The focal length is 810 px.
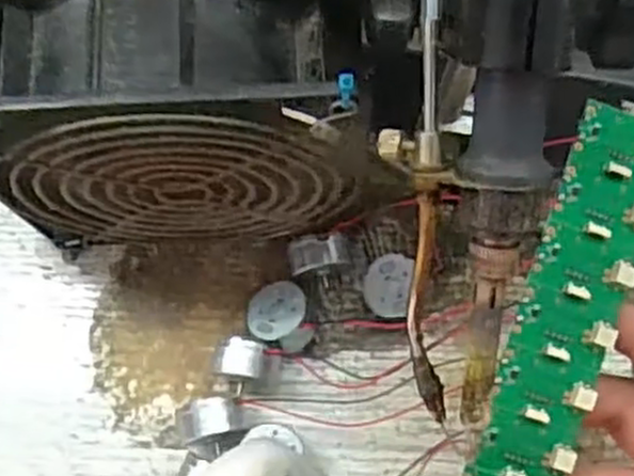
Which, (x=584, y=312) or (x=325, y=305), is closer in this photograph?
(x=584, y=312)

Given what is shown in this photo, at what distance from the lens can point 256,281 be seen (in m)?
0.316

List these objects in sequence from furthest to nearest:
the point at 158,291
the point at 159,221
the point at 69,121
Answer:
the point at 158,291 → the point at 159,221 → the point at 69,121

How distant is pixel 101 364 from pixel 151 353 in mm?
19

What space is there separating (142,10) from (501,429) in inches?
6.28

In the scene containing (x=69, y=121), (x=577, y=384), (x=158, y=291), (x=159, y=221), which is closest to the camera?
(x=69, y=121)

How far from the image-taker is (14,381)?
307 millimetres

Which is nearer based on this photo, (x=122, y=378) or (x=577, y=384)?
(x=577, y=384)

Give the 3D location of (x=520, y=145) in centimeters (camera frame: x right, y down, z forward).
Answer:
(4.9, -2.2, 19.1)

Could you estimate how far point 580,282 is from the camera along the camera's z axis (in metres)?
0.245

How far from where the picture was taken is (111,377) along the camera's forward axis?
307 mm

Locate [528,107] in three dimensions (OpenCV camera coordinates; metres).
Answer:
(0.050, -0.031, 0.188)

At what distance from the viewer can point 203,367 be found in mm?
307

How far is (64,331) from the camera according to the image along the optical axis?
0.313 m

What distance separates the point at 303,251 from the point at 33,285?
0.352 feet

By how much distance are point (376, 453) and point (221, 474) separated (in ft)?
0.247

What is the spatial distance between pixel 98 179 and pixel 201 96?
5.7 centimetres

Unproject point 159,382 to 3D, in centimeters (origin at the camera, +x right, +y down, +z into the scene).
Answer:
(-5.9, 5.4, 30.6)

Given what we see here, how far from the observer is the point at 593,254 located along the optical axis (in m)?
0.246

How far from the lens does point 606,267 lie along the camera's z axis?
0.809 ft

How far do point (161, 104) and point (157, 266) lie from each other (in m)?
0.120

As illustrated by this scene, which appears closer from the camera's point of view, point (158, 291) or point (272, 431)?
point (272, 431)

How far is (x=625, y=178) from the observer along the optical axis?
247 mm
